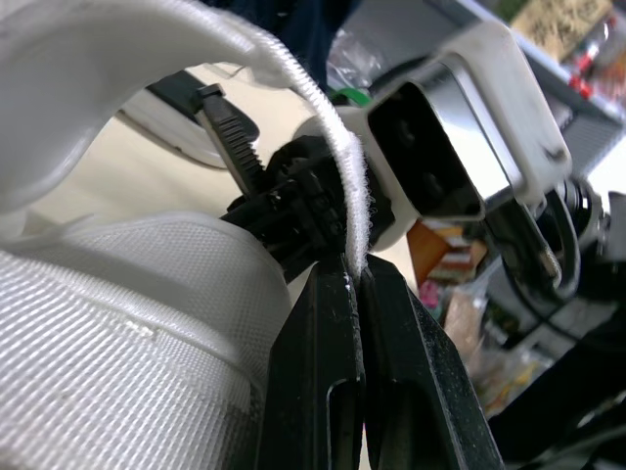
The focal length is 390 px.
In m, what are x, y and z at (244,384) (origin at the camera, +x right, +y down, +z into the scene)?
(-0.014, 0.030, 0.076)

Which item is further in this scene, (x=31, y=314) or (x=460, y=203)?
(x=460, y=203)

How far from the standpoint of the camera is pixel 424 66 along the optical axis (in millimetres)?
93

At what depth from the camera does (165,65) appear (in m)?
0.086

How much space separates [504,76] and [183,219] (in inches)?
3.53

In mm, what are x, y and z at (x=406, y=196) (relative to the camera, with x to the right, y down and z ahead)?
(32, -14, 134)

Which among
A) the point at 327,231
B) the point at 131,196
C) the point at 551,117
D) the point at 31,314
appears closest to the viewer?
the point at 31,314

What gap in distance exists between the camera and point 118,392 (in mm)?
64

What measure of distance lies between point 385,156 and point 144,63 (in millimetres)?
71

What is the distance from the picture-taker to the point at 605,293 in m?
0.254

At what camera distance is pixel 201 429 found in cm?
6.6

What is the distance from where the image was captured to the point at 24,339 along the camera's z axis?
2.40 inches

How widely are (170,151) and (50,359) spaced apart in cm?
23.0

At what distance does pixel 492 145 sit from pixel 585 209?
7.74 inches

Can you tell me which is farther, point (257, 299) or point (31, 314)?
point (257, 299)

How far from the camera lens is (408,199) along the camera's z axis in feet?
0.400

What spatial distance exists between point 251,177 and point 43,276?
0.296 ft

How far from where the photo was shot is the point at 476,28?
0.300 ft

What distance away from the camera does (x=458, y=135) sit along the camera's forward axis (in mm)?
91

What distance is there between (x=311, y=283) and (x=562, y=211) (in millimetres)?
118

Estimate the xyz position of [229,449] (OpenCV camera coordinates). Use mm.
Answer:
(-15, 37, 65)

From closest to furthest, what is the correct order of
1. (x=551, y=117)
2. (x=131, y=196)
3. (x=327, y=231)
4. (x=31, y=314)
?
(x=31, y=314) → (x=551, y=117) → (x=327, y=231) → (x=131, y=196)
